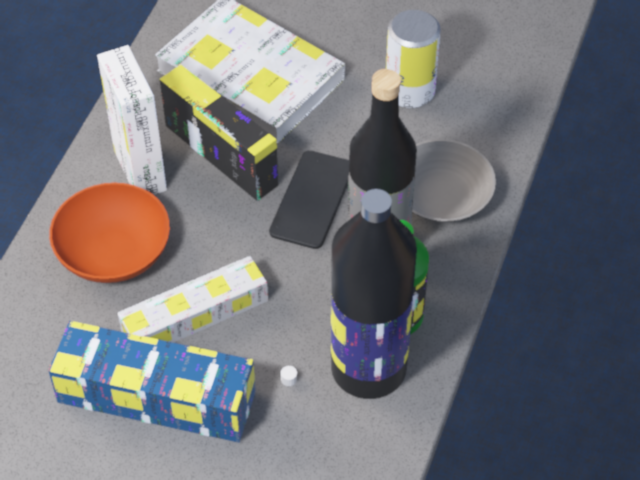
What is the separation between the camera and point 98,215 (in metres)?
1.837

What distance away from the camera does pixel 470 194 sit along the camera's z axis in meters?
1.863

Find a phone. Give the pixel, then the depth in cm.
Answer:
[311,200], 185.4 cm

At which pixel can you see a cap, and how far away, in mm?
[288,376], 1695 mm

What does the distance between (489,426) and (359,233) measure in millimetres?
1056

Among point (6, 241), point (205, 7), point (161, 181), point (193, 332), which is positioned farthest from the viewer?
point (6, 241)

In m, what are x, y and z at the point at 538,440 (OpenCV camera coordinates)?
(0.360, 0.331, 2.452)

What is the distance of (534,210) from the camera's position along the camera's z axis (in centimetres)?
273.6

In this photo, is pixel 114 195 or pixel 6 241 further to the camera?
pixel 6 241

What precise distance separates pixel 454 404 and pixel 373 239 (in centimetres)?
105.9

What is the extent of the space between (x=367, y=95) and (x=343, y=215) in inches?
7.97

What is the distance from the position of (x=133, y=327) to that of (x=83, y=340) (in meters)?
0.069

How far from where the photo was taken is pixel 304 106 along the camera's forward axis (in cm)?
193.2

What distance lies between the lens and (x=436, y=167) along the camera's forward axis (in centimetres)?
188.6

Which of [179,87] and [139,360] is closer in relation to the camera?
[139,360]

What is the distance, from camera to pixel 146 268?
1.760m

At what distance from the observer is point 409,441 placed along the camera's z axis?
1661mm

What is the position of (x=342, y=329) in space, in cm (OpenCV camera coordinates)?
(2.4, 9.6, 160.1)

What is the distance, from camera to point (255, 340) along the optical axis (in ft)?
5.712
